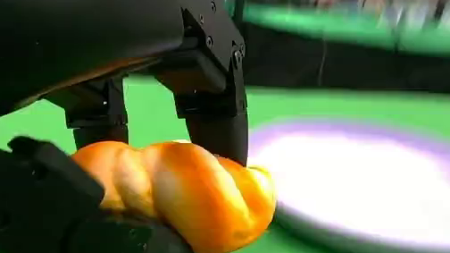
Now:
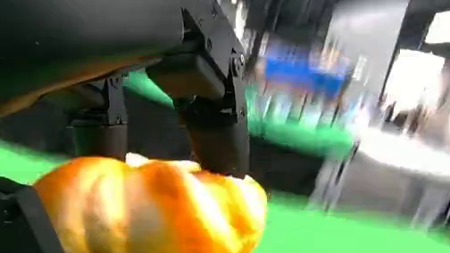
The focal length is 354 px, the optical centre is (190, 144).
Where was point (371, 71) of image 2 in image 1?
out of view
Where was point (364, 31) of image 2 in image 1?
out of view
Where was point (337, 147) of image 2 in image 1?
out of view
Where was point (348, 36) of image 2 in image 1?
out of view
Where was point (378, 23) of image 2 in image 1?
out of view
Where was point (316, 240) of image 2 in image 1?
out of view
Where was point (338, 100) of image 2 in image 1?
out of view
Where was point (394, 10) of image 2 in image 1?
out of view
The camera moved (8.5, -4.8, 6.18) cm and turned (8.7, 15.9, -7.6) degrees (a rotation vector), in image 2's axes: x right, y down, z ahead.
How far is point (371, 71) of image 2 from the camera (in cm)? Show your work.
Same point in image 1: out of view, so can't triangulate
Depth: about 144.9 cm
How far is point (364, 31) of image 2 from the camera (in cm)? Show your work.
Same point in image 1: out of view, so can't triangulate
Depth: about 158.1 cm
